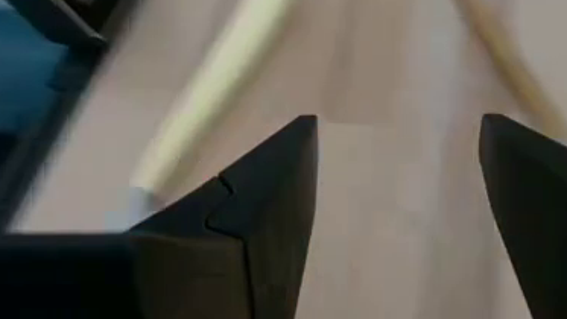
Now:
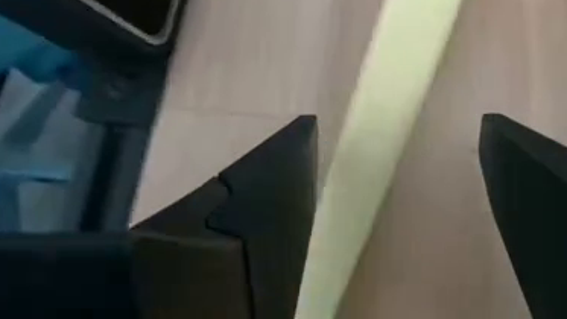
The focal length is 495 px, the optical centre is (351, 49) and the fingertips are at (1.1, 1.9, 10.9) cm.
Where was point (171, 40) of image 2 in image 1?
[106, 41]
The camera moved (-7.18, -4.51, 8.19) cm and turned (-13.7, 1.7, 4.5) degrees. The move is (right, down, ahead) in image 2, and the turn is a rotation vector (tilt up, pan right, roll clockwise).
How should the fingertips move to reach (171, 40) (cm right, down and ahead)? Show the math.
Same point in image 1: (106, 41)
Lens distortion: small
With the camera's turn undone = (106, 41) rotated by (13.7, -1.7, -4.5) degrees = (75, -60)
Disparity in y = -60 − 40 = -100 px
Pixels from centre = -60 − 49 = -109 px
Depth = (focal length × move down − pixels from centre × move ahead) / disparity = (495 × (-4.51) − (-109) × 8.19) / (-100) = (-2232.45 − (-892.71)) / (-100) = -1339.74 / (-100) = 13.4 cm
Right of the camera = (x − centre x) × depth / focal length = (171 − 351) × 13.4 / 495 = -4.9 cm
Down from the camera = (y − centre y) × depth / focal length = (40 − 49) × 13.4 / 495 = -0.2 cm
Offset = (right, down, depth) − fingertips = (-4.9, -0.2, 13.4) − (1.1, 1.9, 10.9) = (-6.0, -2.1, 2.5) cm
Would the fingertips close on that exact spot? no
